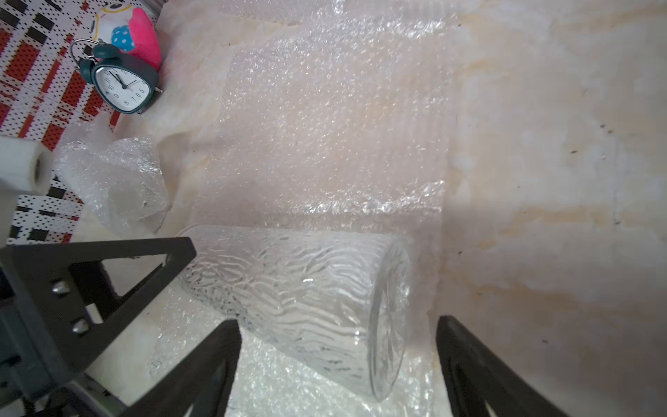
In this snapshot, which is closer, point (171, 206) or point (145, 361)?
point (145, 361)

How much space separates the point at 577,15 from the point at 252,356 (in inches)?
15.39

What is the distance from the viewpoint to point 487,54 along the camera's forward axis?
0.683 ft

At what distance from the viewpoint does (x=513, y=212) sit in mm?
167

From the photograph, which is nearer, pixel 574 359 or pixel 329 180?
pixel 574 359

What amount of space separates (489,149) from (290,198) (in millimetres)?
187

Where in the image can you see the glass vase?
(296,289)

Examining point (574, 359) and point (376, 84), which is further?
point (376, 84)

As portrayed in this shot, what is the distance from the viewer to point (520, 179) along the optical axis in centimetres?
17.1

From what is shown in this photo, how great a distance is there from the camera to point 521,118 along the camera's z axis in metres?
0.182

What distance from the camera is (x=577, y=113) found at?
16.8cm

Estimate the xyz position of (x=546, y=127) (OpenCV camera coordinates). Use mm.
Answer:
(157, -54, 173)

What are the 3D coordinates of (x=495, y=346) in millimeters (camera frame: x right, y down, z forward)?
(105, 86, 152)

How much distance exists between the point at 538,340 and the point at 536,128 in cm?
13.8

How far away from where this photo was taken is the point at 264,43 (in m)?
0.362

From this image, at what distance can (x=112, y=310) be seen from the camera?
146 mm

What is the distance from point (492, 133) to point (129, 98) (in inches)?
22.83

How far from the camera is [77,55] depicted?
1.626 ft
